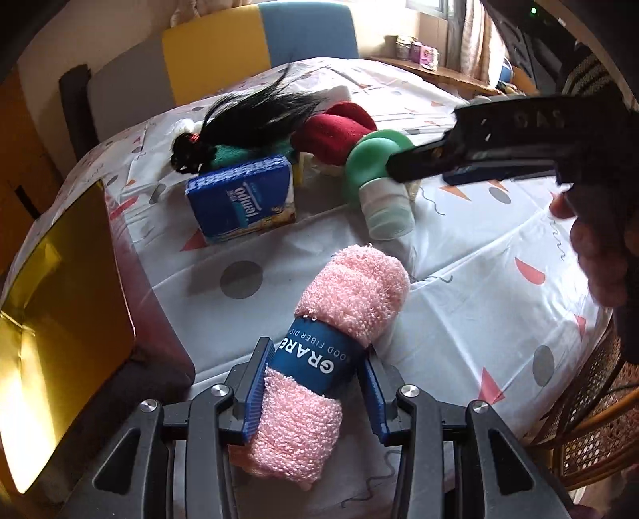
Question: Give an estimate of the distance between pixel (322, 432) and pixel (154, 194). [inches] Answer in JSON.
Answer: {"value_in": 12.1}

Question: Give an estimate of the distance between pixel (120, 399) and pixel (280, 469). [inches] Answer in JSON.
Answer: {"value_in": 3.4}

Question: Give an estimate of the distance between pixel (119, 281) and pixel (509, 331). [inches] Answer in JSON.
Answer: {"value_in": 9.6}

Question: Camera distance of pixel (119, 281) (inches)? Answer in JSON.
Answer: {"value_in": 4.0}

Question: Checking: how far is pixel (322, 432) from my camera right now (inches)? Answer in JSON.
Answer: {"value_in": 3.0}

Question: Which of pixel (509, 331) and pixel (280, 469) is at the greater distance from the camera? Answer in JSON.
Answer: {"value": "pixel (509, 331)"}

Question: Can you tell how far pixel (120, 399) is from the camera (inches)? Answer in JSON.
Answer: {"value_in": 3.2}

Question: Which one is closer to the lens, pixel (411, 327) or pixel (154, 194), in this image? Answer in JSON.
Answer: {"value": "pixel (411, 327)"}

